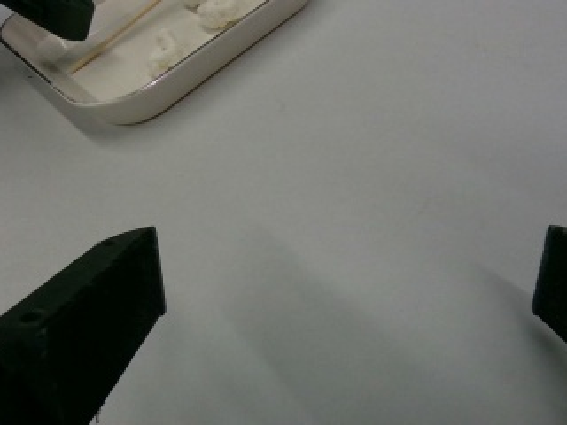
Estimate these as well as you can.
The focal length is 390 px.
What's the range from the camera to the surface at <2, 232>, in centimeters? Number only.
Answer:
16.3
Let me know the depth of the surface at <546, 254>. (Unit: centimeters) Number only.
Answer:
8.0
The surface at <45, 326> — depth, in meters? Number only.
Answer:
0.056
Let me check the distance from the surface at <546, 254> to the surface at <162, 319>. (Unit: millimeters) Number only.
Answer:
106
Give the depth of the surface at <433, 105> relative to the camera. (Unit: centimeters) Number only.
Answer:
14.7
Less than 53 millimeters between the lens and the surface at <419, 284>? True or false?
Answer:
false
